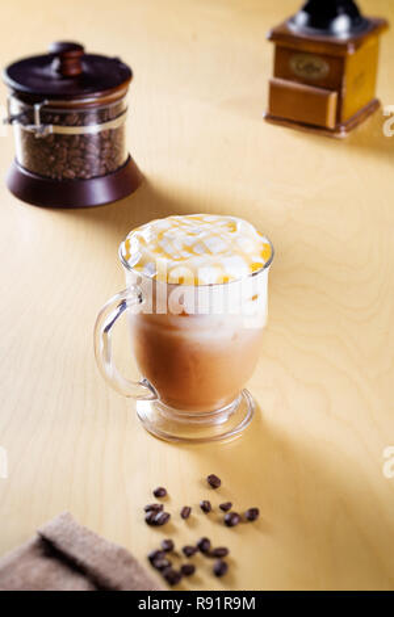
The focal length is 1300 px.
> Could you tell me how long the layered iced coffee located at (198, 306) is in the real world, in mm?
114 mm
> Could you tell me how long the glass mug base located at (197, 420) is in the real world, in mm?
68 mm
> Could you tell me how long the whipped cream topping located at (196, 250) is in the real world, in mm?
87 mm
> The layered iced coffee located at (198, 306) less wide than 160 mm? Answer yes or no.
yes
